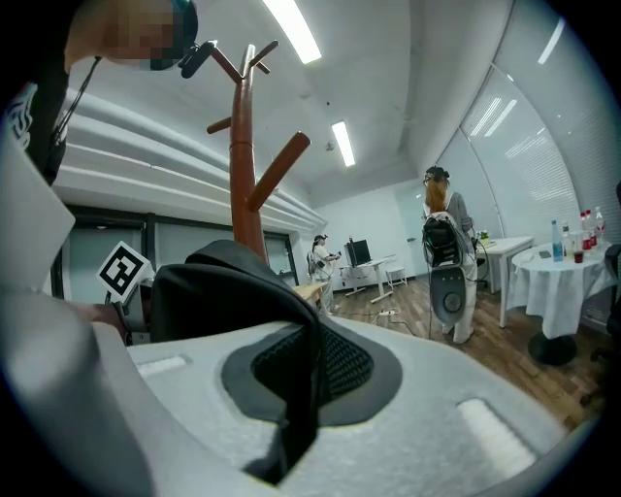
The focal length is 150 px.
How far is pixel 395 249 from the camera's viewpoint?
140.39 inches

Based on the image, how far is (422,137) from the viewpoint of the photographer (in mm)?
2359

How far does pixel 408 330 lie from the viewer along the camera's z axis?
1508 mm

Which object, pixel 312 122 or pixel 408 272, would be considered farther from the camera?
pixel 408 272

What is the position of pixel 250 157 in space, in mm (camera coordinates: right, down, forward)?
(-77, -109, 158)

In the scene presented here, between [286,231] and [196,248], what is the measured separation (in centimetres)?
190.9

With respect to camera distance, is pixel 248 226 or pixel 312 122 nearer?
pixel 248 226

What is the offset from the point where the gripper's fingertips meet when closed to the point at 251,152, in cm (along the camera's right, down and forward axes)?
(-7.2, -17.2, 5.5)

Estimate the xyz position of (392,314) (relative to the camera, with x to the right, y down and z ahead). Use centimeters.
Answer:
(127.2, 109.8, 206.3)

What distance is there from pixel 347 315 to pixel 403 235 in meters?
2.539

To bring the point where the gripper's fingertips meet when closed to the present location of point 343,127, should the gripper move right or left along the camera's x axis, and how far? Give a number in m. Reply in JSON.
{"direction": "right", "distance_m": 0.461}

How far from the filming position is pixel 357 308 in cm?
273.0

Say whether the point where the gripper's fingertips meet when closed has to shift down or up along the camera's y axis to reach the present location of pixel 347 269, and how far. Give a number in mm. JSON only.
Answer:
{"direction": "down", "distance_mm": 588}

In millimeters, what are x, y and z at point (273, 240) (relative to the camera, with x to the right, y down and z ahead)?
(-858, -117, 3061)

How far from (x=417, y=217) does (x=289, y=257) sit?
137.06 inches

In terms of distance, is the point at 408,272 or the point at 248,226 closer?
the point at 248,226

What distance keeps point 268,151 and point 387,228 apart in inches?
134.84

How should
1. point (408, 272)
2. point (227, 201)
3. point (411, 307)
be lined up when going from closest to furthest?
point (227, 201) → point (411, 307) → point (408, 272)

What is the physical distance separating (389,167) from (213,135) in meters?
4.236

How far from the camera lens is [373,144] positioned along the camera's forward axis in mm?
3081

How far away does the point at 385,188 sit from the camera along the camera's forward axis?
3.701 m

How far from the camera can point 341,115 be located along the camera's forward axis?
2.198m

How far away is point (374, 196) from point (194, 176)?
4001 millimetres

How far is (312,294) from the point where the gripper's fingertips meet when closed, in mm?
1551

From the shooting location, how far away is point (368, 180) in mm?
3881

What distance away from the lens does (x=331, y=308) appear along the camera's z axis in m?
2.822

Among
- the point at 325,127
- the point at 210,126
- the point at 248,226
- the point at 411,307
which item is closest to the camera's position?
the point at 248,226
